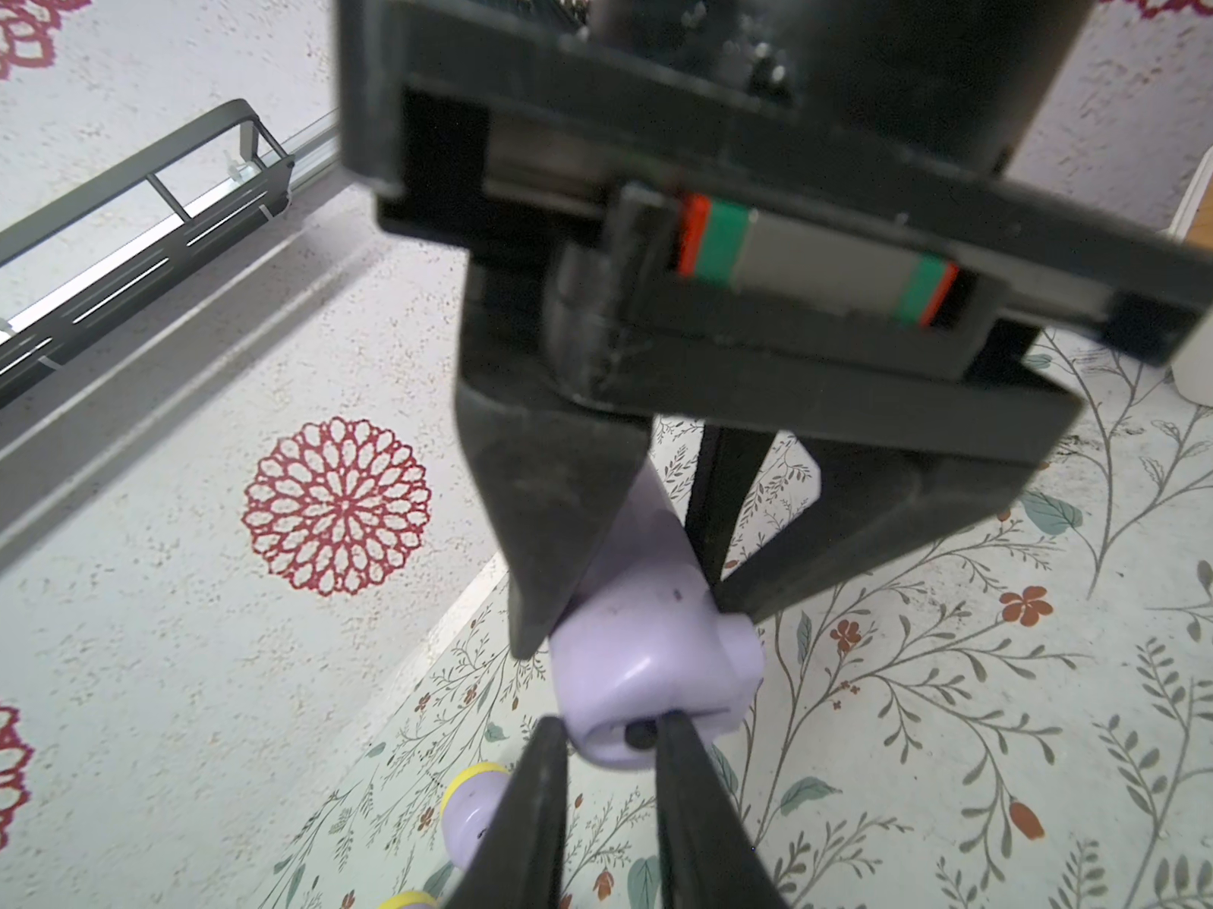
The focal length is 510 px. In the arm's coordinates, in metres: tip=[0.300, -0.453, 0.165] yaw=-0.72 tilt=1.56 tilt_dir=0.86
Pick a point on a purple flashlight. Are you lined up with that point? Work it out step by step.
Purple flashlight: pixel (637, 652)
Spot straight below the gripper: (622, 737)
Offset right in the image ≈ 0.014 m
Offset up in the image ≈ 0.001 m
Image right, in the arm's axes = (cos(yaw), sin(yaw)) = (cos(-0.72), sin(-0.72)) = (0.752, -0.659)
Image up, in the arm's axes = (-sin(yaw), cos(yaw)) = (0.659, 0.752)
Move = offset right × image right + offset up × image up = 0.014 × (0.752, -0.659) + 0.001 × (0.659, 0.752) = (0.011, -0.008) m
Goal = tip + move = (0.300, -0.453) + (0.011, -0.008) = (0.311, -0.461) m
Length of the move = √(0.011² + (-0.008)²) = 0.014 m
Lined up (within 0.02 m)? 0.014 < 0.02, so yes
